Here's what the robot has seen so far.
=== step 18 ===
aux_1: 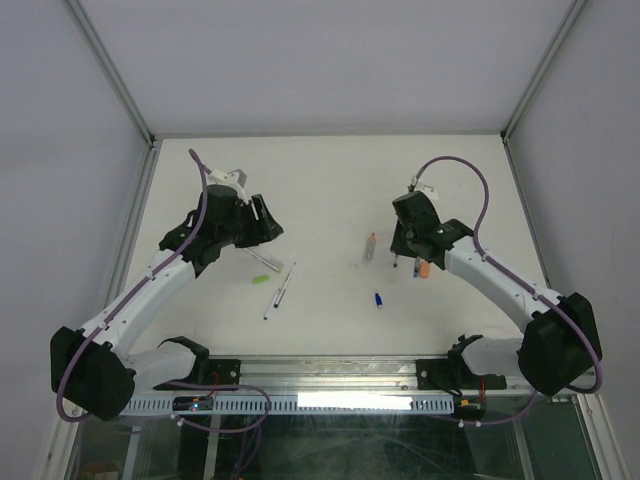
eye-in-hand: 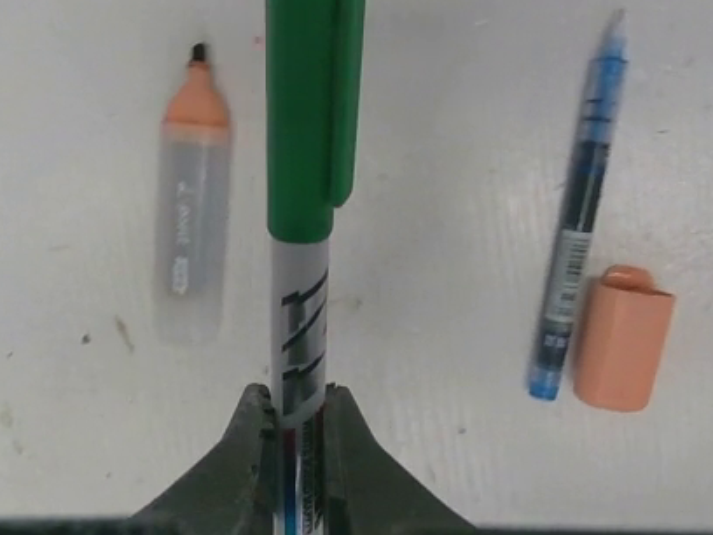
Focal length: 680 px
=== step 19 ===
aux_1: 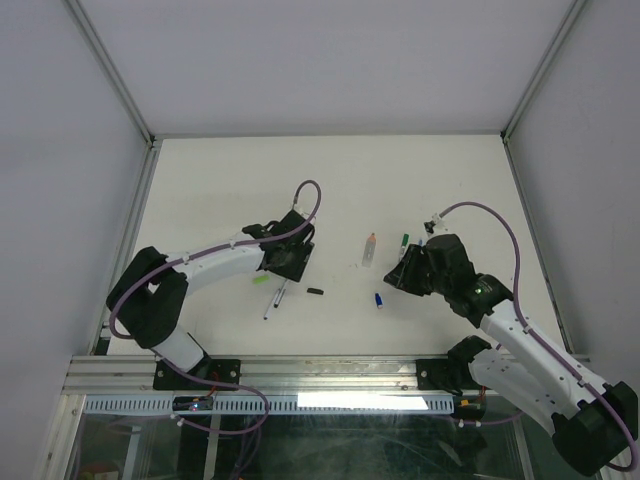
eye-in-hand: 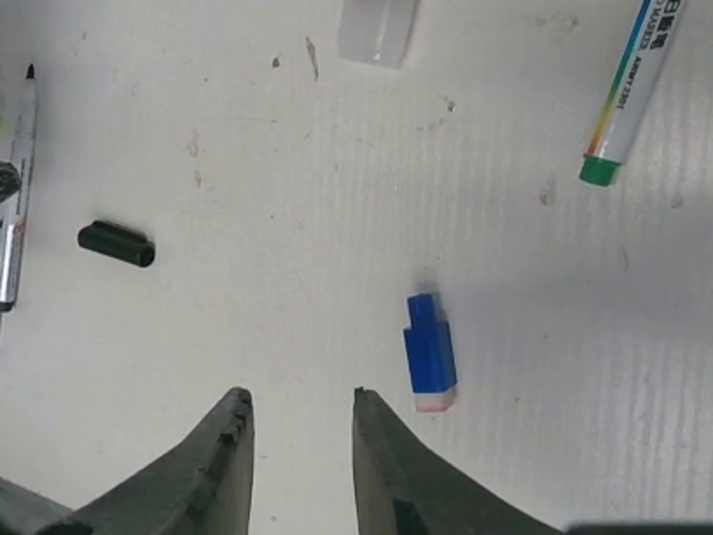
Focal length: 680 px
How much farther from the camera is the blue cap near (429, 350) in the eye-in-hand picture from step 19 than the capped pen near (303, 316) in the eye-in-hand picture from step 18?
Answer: 11.4 centimetres
